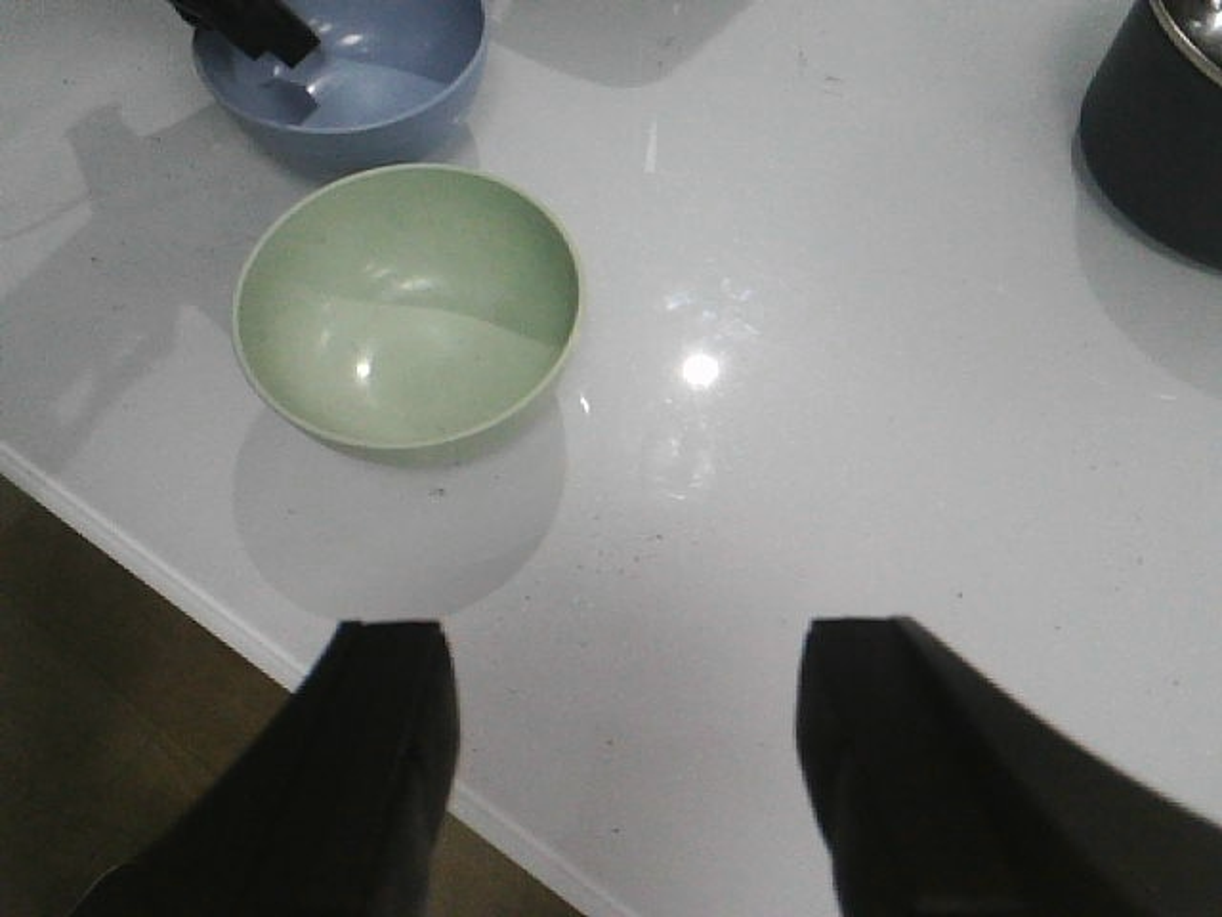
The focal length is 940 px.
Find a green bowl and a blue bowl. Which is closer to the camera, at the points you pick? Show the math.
Green bowl: pixel (409, 300), depth ≈ 42.0 cm
Blue bowl: pixel (384, 90), depth ≈ 49.8 cm
Compare the depths: 42.0 < 49.8
Answer: green bowl
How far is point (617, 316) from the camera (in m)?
0.430
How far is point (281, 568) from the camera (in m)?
0.371
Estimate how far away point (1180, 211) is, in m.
0.432
